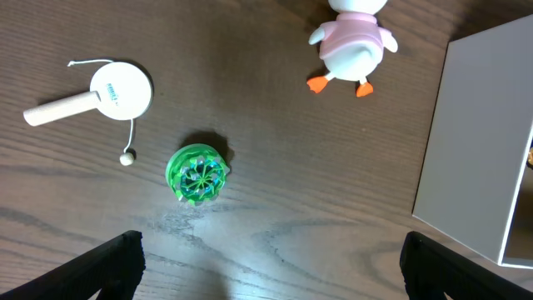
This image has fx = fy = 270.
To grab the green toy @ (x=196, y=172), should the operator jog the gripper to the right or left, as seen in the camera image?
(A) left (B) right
A
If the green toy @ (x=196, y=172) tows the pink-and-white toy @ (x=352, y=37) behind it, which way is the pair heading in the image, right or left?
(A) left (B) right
A
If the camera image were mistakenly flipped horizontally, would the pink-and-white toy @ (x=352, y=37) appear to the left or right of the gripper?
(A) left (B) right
A
